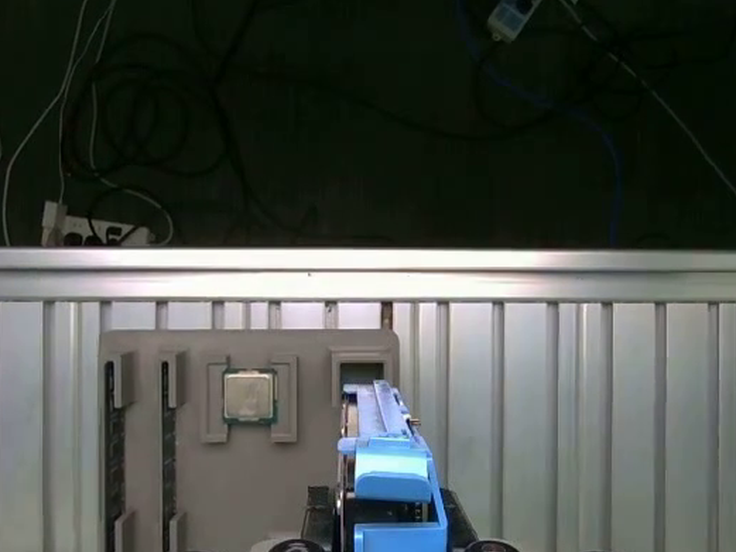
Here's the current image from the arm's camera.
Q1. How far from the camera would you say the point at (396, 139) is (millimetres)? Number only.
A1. 1253

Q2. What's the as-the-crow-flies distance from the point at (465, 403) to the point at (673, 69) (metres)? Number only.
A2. 1.221

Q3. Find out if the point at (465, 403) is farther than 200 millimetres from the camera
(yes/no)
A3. yes

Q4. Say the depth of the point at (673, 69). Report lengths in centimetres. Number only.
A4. 129.1

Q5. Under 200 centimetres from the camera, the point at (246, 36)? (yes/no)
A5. yes

